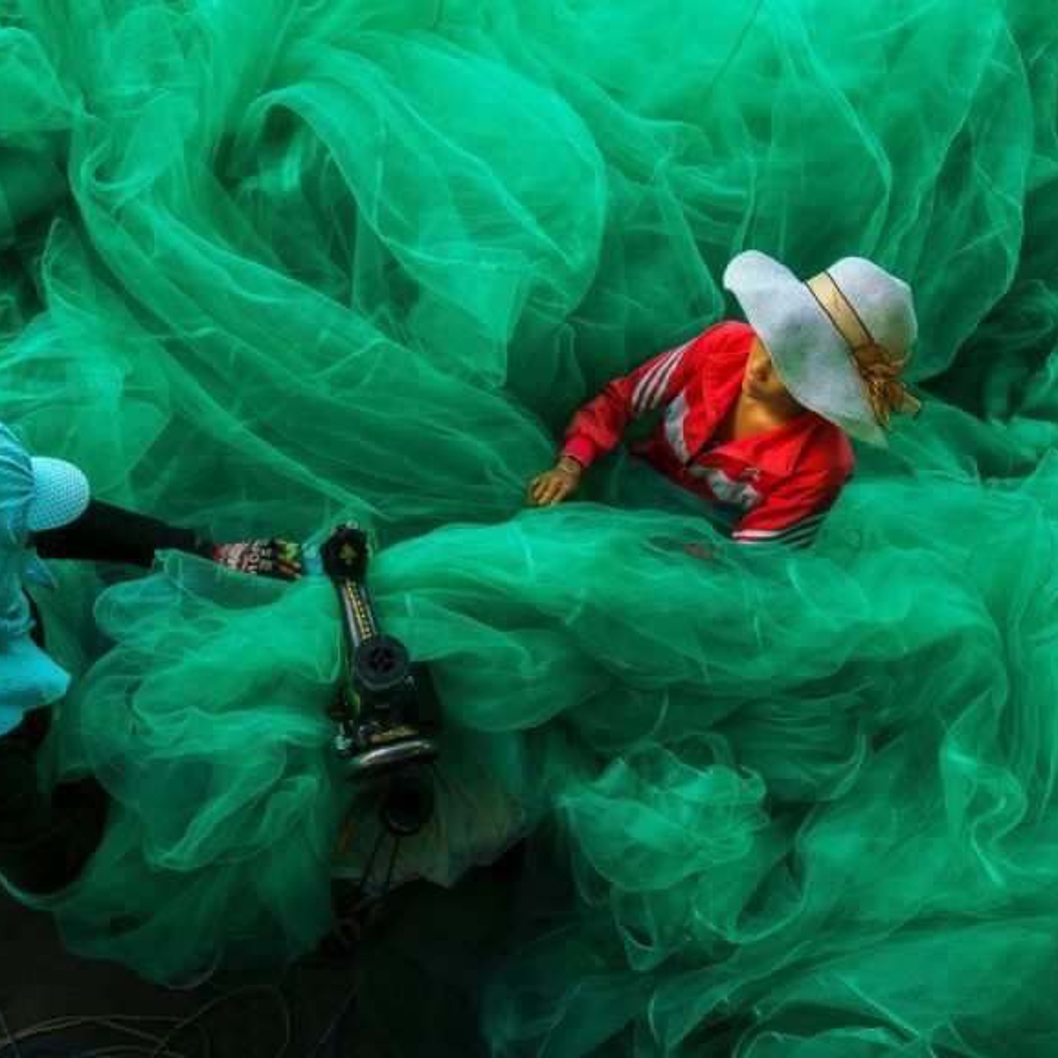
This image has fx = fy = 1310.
Can you estimate how long the black sewing machine head is? Roughly is fine. Spell it out.
forty-five centimetres

